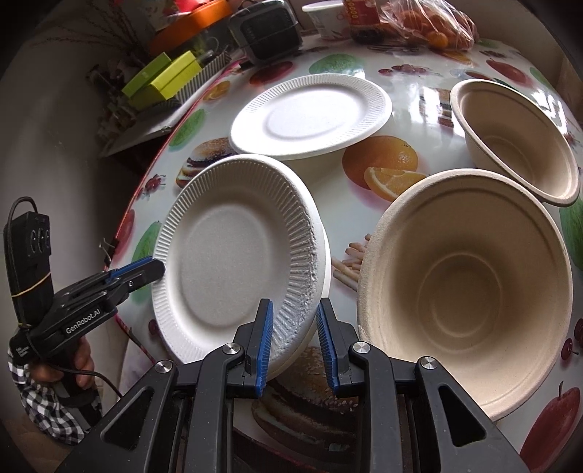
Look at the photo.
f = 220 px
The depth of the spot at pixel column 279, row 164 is 148 millimetres.
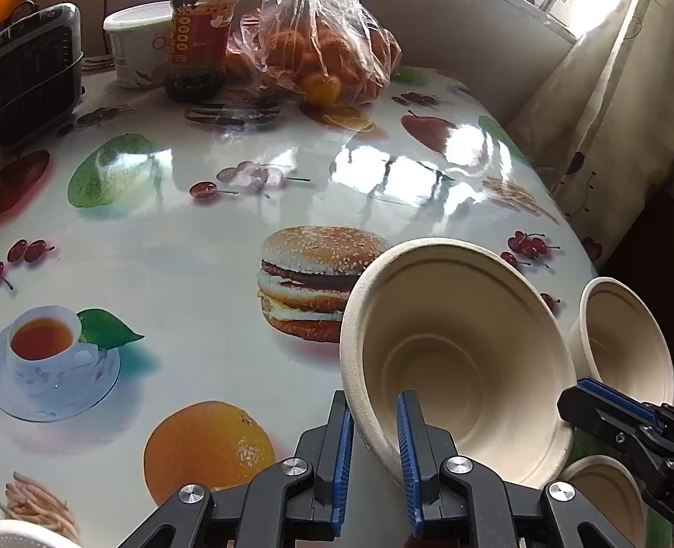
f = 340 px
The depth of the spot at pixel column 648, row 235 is 610 millimetres.
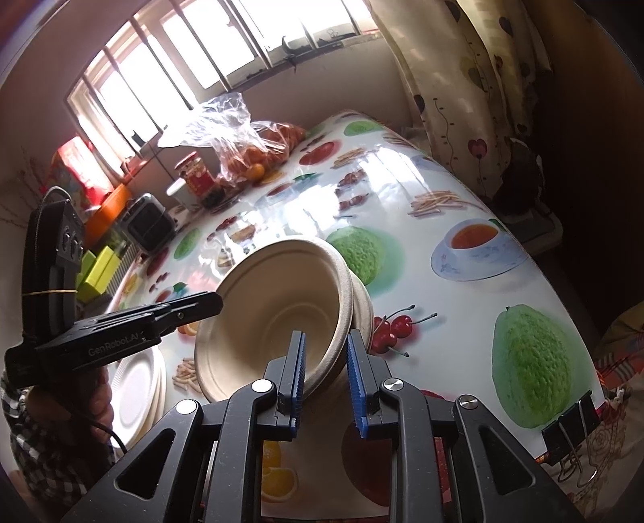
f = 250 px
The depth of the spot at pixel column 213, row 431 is 61 millimetres.
